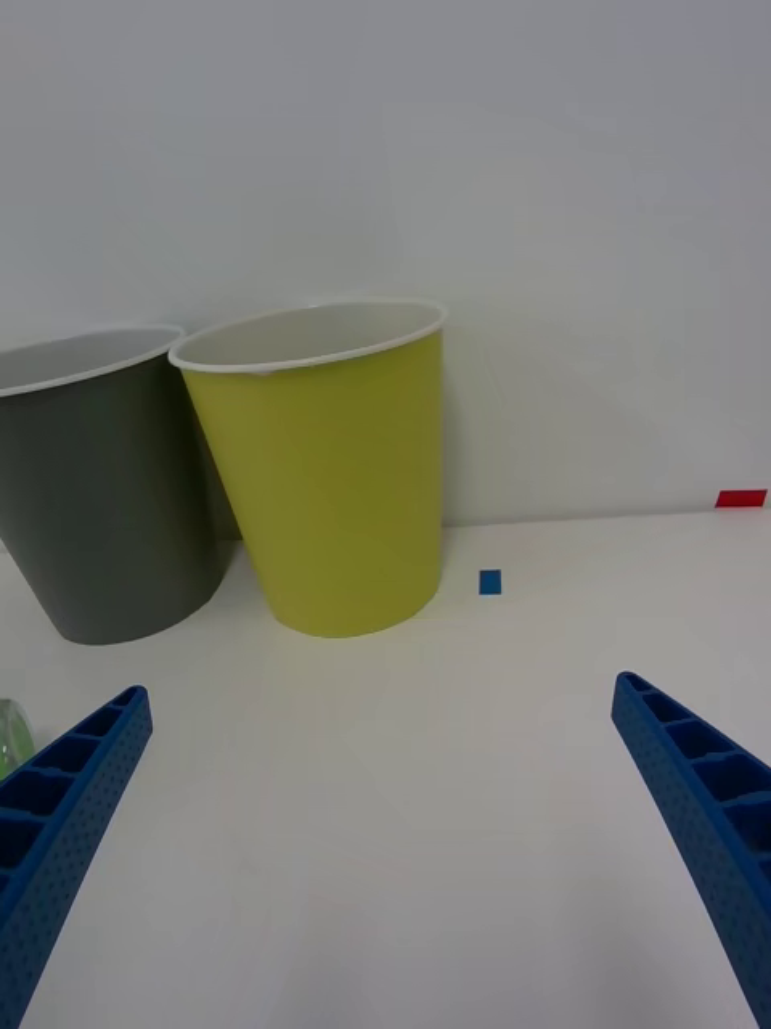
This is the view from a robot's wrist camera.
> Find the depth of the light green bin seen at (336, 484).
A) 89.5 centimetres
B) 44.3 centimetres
B) 44.3 centimetres
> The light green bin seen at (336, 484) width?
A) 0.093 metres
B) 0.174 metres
B) 0.174 metres
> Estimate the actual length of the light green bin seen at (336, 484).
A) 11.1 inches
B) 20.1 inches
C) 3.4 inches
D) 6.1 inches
A) 11.1 inches
